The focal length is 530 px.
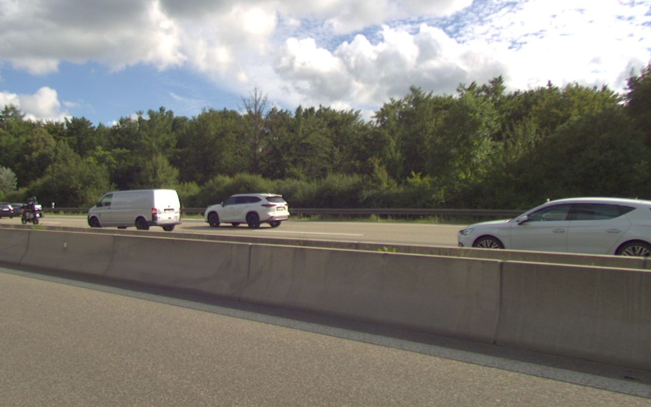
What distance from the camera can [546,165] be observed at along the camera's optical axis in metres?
38.7

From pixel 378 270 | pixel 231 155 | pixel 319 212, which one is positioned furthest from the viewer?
pixel 231 155

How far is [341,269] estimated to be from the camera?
6719mm

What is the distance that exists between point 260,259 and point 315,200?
33771 millimetres

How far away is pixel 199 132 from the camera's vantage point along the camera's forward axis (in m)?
74.5

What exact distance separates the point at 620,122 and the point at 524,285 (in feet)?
101

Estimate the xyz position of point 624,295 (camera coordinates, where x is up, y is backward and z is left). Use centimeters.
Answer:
(-79, -510, -262)

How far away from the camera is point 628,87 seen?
1358 inches

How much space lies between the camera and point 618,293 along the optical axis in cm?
513

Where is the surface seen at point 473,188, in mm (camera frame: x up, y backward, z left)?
(979, -35893, -9450)

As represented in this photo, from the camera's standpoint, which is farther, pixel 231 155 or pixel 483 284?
pixel 231 155

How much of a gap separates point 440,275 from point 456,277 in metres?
0.16

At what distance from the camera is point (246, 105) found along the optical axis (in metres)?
71.2

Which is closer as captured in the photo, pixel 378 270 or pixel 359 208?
pixel 378 270

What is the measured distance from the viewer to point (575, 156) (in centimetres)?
3451

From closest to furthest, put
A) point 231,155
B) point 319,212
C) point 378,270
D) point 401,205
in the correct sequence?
point 378,270 → point 319,212 → point 401,205 → point 231,155

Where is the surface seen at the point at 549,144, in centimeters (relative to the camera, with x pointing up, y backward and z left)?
(354, -3454, -1359)

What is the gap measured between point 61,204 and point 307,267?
209 feet

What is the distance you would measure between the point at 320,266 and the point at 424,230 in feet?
62.0

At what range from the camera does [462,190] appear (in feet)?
119

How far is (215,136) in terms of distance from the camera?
7227 centimetres

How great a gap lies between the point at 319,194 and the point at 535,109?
36.6 meters

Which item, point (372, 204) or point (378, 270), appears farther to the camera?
point (372, 204)
